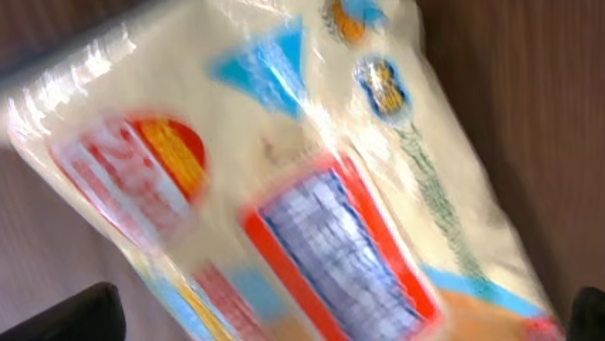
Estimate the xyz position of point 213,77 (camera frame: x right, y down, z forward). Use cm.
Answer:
(-2.5, -2.7, 13.4)

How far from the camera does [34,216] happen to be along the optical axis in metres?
0.171

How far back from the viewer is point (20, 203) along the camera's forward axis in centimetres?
16.9

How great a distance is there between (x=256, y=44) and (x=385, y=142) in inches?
1.92

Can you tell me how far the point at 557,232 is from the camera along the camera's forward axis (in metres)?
0.202

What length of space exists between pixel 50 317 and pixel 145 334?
0.391ft

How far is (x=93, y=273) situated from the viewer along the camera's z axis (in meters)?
0.181

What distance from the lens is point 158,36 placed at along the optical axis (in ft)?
0.429

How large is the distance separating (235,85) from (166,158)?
2.9 centimetres

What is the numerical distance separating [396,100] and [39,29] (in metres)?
0.116

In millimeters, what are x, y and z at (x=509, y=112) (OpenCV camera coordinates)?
(84, -23, 180)

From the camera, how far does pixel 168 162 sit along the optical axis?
13.8 centimetres

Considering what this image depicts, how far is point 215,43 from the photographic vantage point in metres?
0.131

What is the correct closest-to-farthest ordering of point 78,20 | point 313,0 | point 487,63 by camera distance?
point 313,0 < point 78,20 < point 487,63

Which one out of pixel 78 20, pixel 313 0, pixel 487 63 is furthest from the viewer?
pixel 487 63

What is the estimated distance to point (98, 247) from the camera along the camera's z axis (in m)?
0.178

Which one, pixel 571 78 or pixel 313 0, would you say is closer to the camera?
pixel 313 0

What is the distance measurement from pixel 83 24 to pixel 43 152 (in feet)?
0.148

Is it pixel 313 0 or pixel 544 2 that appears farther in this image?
pixel 544 2

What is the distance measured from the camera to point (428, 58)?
16.9cm

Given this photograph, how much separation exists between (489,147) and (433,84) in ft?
0.193

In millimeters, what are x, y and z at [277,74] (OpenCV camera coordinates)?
(-7, -28, 133)
